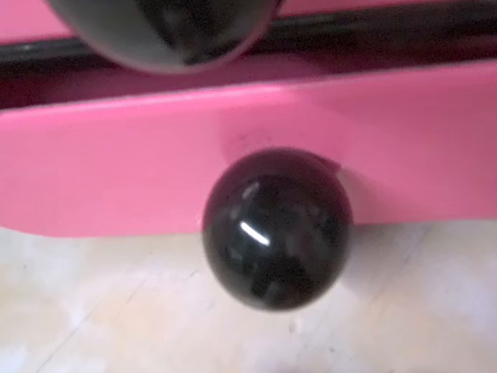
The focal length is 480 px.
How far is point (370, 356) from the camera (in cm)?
11.7
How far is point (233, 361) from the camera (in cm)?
12.3
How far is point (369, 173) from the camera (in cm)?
10.1
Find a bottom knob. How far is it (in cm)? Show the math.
Location: (275, 223)
Edges: (203, 217), (348, 240)
Apparent size = √((348 - 203)² + (240 - 217)²) = 147 px
Real size ≈ 2.8 cm
Distance = focal length × real size / apparent size = 480 × 2.8 / 147 = 9.1 cm
